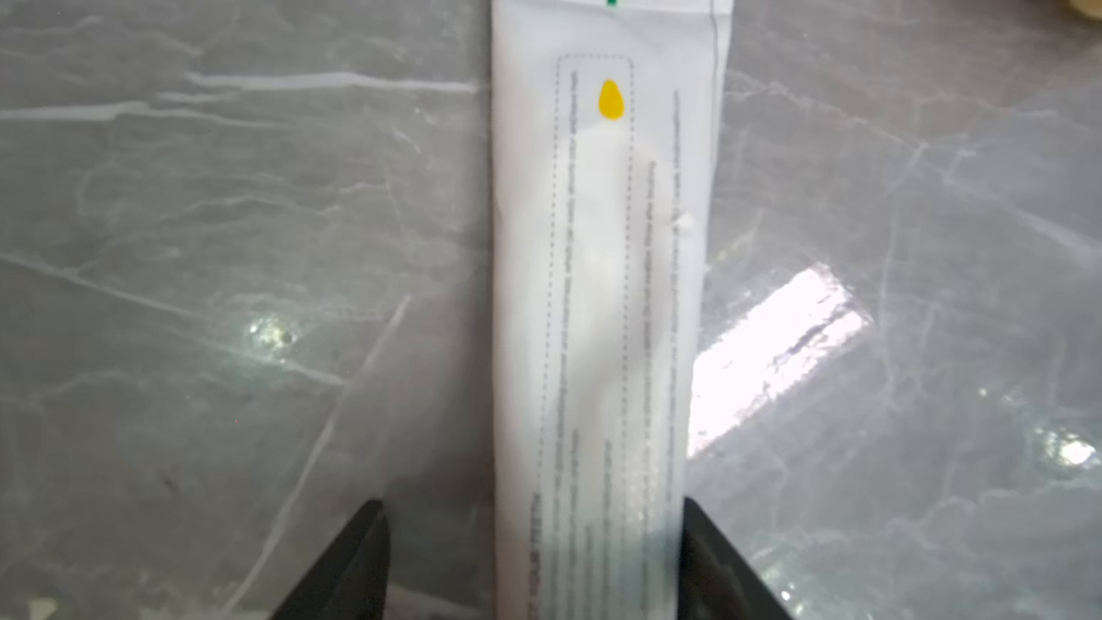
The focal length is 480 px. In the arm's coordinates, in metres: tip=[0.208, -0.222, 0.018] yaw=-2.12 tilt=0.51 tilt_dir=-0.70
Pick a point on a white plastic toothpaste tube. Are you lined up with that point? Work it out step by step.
White plastic toothpaste tube: pixel (609, 48)
Going straight down, the gripper lands at: (535, 525)
Offset right in the image ~ 0.014 m
Offset up in the image ~ 0.087 m
Image right, in the arm's axes = (cos(yaw), sin(yaw)) = (cos(-2.12), sin(-2.12)) = (-0.522, -0.853)
Image up, in the arm's axes = (-sin(yaw), cos(yaw)) = (0.853, -0.522)
Move = offset right * image right + offset up * image up = 0.014 * (-0.522, -0.853) + 0.087 * (0.853, -0.522) = (0.067, -0.057) m
Target = tip + move = (0.208, -0.222) + (0.067, -0.057) = (0.275, -0.279) m
Distance to move = sqrt(0.067**2 + (-0.057)**2) = 0.088 m
Lined up (within 0.02 m)? 0.088 >= 0.02, so no
